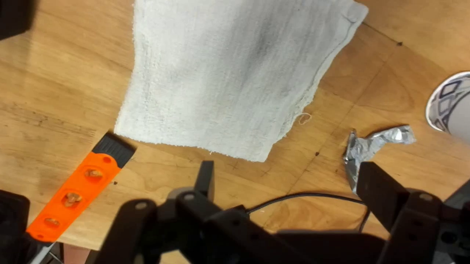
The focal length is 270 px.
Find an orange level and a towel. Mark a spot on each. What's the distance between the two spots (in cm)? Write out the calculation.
Orange level: pixel (111, 153), depth ≈ 31.4 cm
Towel: pixel (235, 55), depth ≈ 27.7 cm
Offset across the image ≈ 17.8 cm
Depth offset = 31.4 - 27.7 = 3.7 cm
Distance = √(offset across the image² + depth offset²) = √(17.8² + 3.7²) = 18.2 cm
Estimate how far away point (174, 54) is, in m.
0.272
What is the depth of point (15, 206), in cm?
35.8
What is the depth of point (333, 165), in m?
0.358
